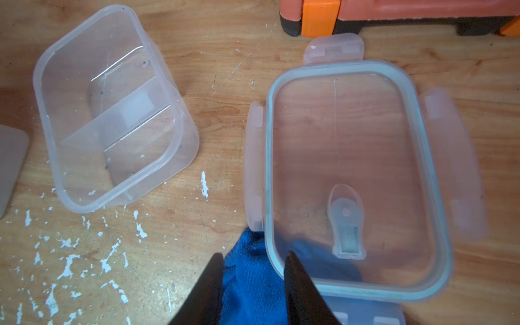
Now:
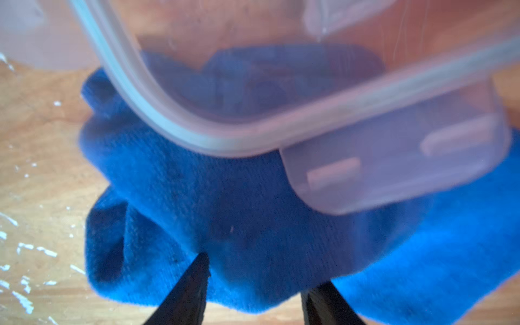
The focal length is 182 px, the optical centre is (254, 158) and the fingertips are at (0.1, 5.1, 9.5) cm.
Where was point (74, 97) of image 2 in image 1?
[223, 222]
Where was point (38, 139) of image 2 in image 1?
[190, 229]
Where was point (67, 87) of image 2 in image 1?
[224, 217]
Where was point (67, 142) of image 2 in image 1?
[203, 238]
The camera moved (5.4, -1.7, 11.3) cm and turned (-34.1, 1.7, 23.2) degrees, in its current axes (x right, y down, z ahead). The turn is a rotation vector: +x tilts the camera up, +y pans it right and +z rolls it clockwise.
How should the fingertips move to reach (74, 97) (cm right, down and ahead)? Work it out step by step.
Same point in image 1: (223, 222)
Lens distortion: small
Corrected for the turn = (223, 222) rotated by (34.1, -1.7, -23.2) degrees = (224, 121)
Shift in x = 224 - 74 = 150 px
Pixels from centre = 224 - 254 = -30 px
Depth = (focal length * move right - pixels from centre * move ahead) / shift = (182 * 5.4 - (-30) * 11.3) / 150 = (982.8 - (-339)) / 150 = 1321.8 / 150 = 8.8 cm
Right of the camera: about -8.7 cm
Down from the camera: about -2.7 cm
Offset = (right, down, depth) - fingertips = (-8.7, -2.7, 8.8) - (0.1, 5.1, 9.5) = (-8.8, -7.8, -0.7) cm
If I closed now, would that point be between the fingertips? no
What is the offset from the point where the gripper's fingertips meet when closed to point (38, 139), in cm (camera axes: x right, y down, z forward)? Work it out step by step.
Same point in image 1: (190, 229)
Lens distortion: small
Corrected for the turn = (190, 229) rotated by (34.1, -1.7, -23.2) degrees = (199, 139)
Shift in x = 199 - 38 = 161 px
Pixels from centre = 199 - 254 = -55 px
Depth = (focal length * move right - pixels from centre * move ahead) / shift = (182 * 5.4 - (-55) * 11.3) / 161 = (982.8 - (-621.5)) / 161 = 1604.3 / 161 = 10.0 cm
Right of the camera = (x - centre x) * depth / focal length = (38 - 254) * 10.0 / 182 = -11.9 cm
Down from the camera = (y - centre y) * depth / focal length = (139 - 158) * 10.0 / 182 = -1.0 cm
Offset = (right, down, depth) - fingertips = (-11.9, -1.0, 10.0) - (0.1, 5.1, 9.5) = (-12.0, -6.1, 0.5) cm
If I closed now, would that point be between the fingertips? no
